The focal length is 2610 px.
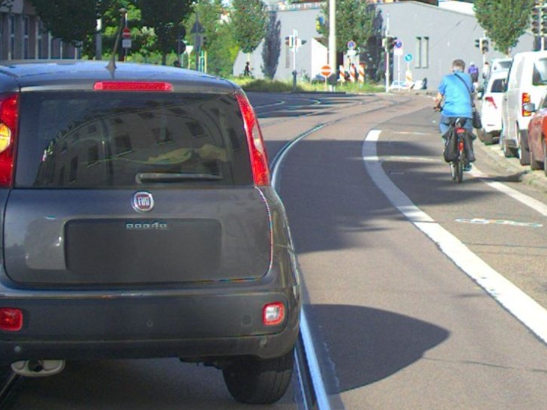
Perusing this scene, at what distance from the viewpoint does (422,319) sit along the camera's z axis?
15.9m

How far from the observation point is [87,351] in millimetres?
10601

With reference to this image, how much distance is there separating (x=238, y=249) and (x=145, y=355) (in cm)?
61

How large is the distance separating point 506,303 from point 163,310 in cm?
668

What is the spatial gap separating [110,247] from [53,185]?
34cm

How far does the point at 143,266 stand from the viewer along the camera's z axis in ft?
35.1

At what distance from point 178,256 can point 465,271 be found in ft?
30.7

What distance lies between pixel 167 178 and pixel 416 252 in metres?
10.9

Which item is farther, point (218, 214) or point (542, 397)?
point (542, 397)

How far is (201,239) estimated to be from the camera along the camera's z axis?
10.9 meters

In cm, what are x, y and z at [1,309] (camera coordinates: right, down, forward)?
(-111, 42, 1061)

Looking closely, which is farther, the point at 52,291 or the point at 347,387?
the point at 347,387

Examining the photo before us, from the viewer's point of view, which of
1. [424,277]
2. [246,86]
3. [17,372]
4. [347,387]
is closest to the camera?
[17,372]

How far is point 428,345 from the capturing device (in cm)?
1454

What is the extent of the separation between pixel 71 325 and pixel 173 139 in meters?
1.40

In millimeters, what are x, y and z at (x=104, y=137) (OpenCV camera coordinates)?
(-697, -277, 10770)

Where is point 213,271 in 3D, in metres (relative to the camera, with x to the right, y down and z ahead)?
(-0.25, 0.27, 10.85)

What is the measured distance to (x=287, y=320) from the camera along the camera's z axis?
414 inches

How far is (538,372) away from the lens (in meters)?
13.3

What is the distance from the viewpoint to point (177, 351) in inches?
421

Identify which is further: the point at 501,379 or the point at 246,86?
the point at 501,379

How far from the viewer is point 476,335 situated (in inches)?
596

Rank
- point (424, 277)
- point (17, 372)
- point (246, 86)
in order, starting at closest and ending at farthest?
point (17, 372)
point (246, 86)
point (424, 277)
